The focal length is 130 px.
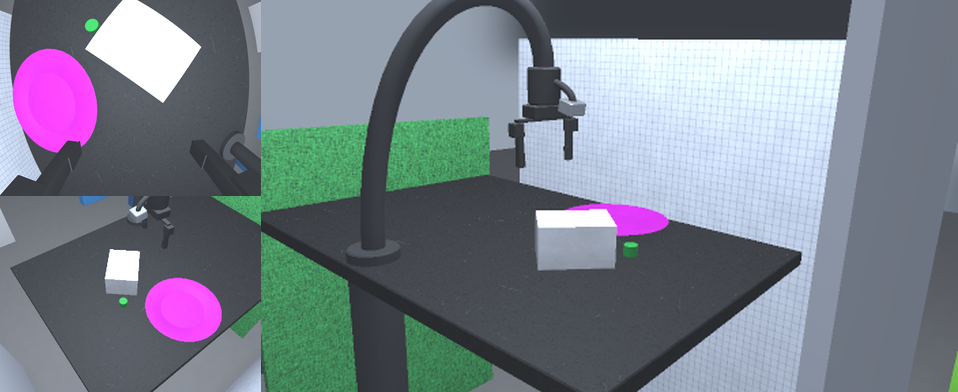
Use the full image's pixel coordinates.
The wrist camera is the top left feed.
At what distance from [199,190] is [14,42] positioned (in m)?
0.726

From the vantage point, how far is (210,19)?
9.02 inches

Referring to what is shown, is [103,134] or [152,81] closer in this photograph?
[152,81]

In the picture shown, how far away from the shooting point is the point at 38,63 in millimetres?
240

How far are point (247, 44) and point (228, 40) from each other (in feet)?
4.105

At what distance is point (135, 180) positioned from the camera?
0.309 meters

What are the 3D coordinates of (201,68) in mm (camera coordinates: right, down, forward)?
(154, -64, 252)

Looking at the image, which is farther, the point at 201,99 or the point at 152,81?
the point at 201,99

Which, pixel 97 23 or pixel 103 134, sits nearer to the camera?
pixel 97 23

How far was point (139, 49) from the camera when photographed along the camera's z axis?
172mm

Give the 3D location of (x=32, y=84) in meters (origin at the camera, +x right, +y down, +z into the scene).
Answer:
(-0.238, -0.032, 0.257)

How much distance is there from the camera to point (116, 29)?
166 millimetres

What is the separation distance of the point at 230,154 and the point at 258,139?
172.0 cm

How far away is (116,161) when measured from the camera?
297mm

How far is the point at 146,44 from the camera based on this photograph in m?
0.171

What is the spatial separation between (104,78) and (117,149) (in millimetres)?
164

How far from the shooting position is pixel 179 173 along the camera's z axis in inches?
12.03
